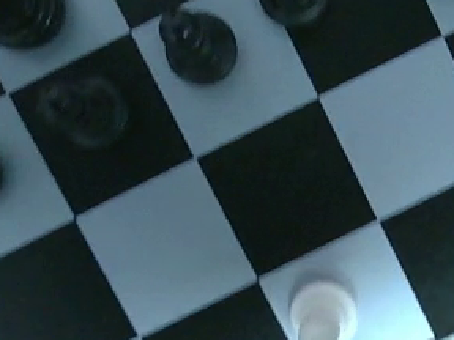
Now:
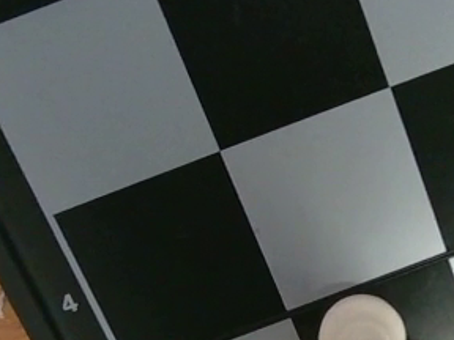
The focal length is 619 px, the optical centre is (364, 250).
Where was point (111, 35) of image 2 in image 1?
out of view
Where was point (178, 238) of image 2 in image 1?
out of view
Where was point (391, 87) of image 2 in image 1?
[139, 337]
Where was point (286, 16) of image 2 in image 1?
[57, 298]
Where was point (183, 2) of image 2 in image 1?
out of view
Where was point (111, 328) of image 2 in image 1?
out of view
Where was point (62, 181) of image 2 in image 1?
out of view
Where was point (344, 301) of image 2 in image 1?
out of view
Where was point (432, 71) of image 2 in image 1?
[167, 323]
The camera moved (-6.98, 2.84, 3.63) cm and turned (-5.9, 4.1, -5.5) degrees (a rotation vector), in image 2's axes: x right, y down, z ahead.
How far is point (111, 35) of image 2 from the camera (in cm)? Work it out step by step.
In image 1: out of view, so can't triangulate
Depth ~ 10.2 cm
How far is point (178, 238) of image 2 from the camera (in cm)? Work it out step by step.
In image 1: out of view, so can't triangulate
Depth ~ 11.0 cm
